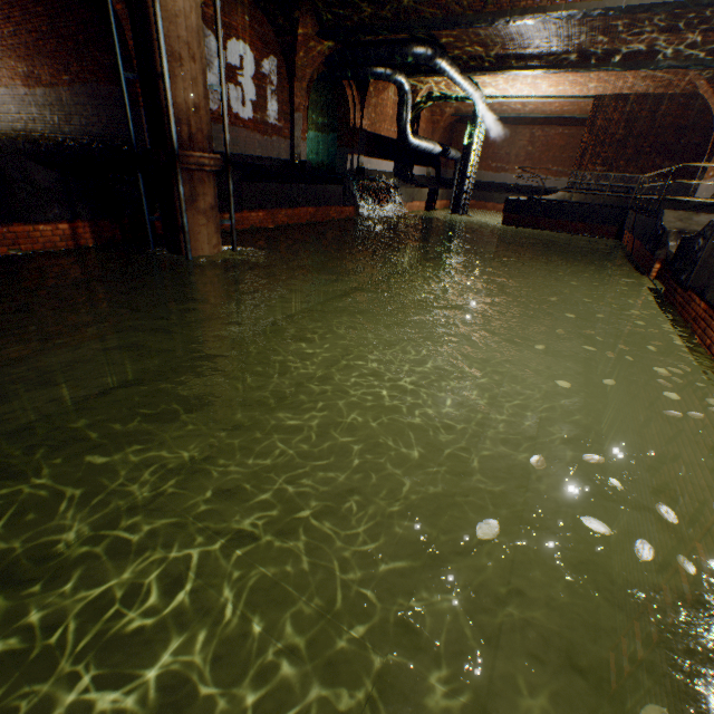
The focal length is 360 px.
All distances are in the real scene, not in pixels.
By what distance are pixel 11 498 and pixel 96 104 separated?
1119 centimetres

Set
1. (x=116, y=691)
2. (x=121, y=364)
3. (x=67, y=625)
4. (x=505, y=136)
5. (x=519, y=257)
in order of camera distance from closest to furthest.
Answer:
(x=116, y=691) < (x=67, y=625) < (x=121, y=364) < (x=519, y=257) < (x=505, y=136)

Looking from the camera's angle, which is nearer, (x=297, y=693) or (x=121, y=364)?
(x=297, y=693)

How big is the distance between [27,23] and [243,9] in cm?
637

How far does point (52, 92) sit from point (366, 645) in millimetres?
17239

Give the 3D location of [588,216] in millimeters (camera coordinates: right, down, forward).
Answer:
(10258, -6205, 15820)

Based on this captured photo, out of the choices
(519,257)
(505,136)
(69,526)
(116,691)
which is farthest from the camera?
(505,136)

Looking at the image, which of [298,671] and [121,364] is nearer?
[298,671]

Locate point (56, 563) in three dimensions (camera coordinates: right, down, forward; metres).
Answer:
(-4.58, 3.15, 5.43)

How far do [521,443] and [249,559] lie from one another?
6.45 m

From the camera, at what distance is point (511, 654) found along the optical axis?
14.8ft

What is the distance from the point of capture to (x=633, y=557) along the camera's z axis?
182 inches

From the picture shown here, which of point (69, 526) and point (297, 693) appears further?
point (69, 526)

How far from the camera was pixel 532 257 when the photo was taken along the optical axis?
17516mm

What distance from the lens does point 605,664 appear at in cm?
404

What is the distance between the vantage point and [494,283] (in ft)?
61.8

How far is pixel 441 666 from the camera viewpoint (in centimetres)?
455

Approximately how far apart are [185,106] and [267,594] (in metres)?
7.69

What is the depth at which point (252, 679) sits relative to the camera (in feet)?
14.8

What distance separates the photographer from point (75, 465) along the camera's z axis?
666 cm

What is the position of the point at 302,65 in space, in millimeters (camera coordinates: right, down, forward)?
(-1860, -10030, 12273)

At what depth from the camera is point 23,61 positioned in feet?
38.0

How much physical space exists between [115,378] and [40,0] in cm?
1056
